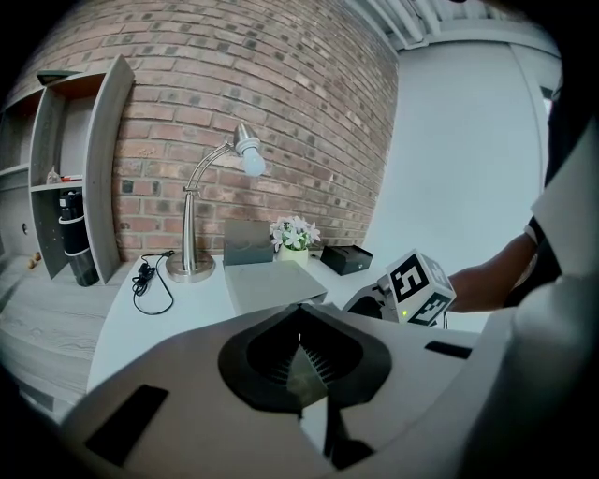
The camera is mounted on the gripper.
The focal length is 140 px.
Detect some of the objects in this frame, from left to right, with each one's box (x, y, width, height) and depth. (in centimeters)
- silver desk lamp: [166, 123, 100, 160], 35.2 cm
- gray box: [223, 220, 50, 47], 46.4 cm
- gray box: [225, 261, 102, 53], 32.7 cm
- potted white flower: [270, 216, 50, 50], 47.6 cm
- black box: [321, 245, 52, 30], 57.5 cm

